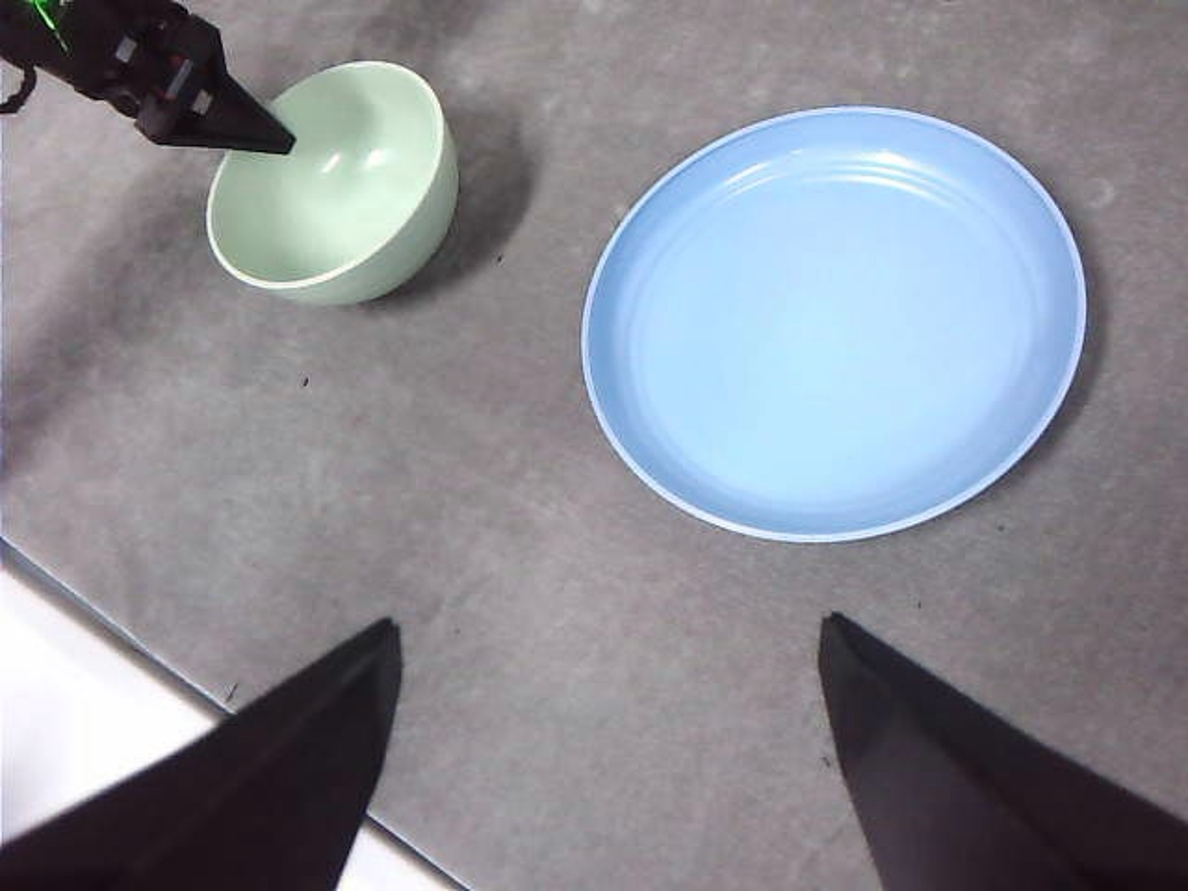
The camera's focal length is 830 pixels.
The image puts the blue plate at a depth of 36.3 centimeters.
The blue plate measures 20.0 centimeters across.
